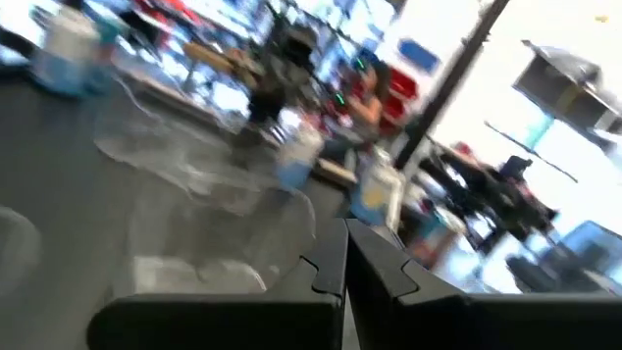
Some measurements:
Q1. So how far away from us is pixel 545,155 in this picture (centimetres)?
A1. Roughly 319.6 cm

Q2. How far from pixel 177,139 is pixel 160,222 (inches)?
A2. Roughly 7.6 in

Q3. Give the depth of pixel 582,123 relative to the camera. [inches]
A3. Roughly 121.0 in

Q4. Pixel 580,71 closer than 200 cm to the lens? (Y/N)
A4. N

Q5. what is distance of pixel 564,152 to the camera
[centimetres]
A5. Roughly 315.0 cm

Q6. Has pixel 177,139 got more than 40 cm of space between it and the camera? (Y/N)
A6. Y

